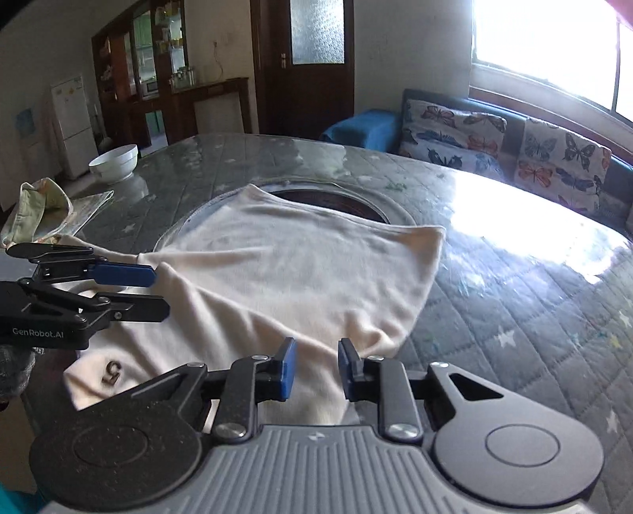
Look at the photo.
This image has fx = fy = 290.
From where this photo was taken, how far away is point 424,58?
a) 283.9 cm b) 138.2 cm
b
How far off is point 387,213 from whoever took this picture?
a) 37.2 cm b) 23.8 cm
a
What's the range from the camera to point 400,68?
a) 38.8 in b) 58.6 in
b
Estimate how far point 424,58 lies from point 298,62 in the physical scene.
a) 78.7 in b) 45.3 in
b
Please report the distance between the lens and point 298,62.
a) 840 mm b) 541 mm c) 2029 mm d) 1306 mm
c
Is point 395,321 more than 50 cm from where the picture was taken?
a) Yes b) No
b
